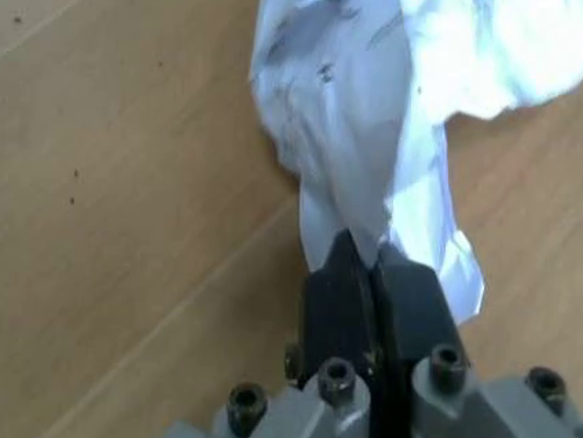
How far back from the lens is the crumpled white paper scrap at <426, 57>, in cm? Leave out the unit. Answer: 12.7
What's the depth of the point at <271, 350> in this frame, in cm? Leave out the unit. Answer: 15.1
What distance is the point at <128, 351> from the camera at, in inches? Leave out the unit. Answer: 6.2
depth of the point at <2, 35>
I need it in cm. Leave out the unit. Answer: 22.9
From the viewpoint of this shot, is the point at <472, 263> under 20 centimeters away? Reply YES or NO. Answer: YES.
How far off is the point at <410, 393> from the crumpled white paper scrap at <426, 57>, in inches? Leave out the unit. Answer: 2.9
